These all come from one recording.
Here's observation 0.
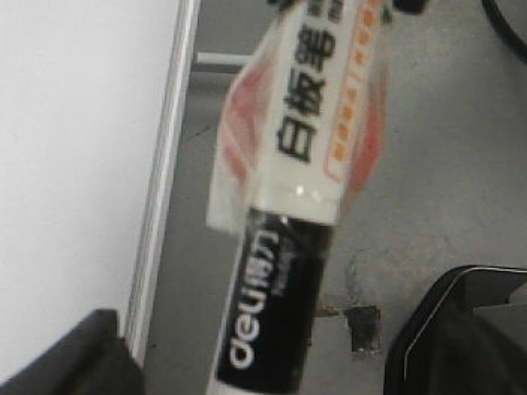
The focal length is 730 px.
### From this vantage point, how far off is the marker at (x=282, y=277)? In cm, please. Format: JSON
{"result_cm": 11.8}

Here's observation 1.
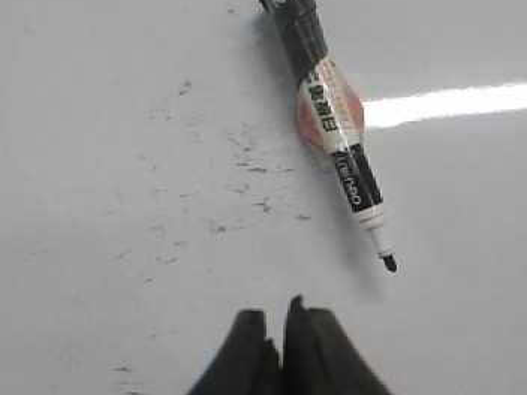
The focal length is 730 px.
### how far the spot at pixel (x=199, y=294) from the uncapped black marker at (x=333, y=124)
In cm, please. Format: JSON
{"result_cm": 10.2}

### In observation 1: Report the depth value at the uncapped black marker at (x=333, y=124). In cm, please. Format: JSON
{"result_cm": 31.2}

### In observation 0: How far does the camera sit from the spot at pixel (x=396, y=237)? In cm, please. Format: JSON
{"result_cm": 114.2}

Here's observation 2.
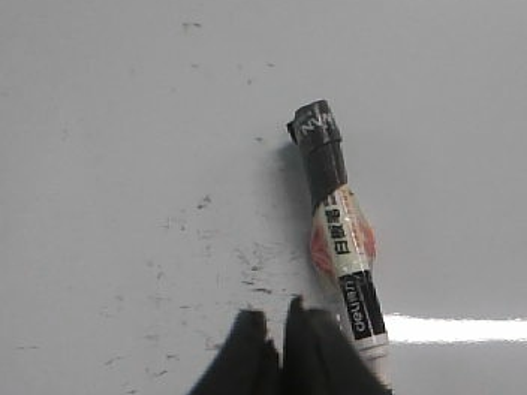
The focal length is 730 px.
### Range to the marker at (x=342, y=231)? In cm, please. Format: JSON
{"result_cm": 31.9}

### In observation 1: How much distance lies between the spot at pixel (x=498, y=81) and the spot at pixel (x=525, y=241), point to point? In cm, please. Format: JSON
{"result_cm": 7.4}

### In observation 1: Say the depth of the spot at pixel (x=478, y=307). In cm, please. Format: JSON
{"result_cm": 33.7}

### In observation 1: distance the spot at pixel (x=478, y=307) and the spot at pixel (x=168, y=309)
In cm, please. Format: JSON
{"result_cm": 14.4}

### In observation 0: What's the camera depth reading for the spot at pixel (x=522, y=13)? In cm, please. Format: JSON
{"result_cm": 128.0}

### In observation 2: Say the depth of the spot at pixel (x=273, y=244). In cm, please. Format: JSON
{"result_cm": 34.5}

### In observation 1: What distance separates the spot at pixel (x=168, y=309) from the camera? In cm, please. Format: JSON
{"result_cm": 34.6}

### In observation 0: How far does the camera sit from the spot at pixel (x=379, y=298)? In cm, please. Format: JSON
{"result_cm": 110.6}

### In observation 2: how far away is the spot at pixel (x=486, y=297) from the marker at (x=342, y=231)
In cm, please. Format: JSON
{"result_cm": 7.7}

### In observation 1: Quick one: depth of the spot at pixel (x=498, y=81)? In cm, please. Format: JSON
{"result_cm": 33.2}

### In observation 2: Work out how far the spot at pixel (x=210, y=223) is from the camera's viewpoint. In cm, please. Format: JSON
{"result_cm": 34.8}

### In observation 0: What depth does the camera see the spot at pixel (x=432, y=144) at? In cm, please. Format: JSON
{"result_cm": 120.5}

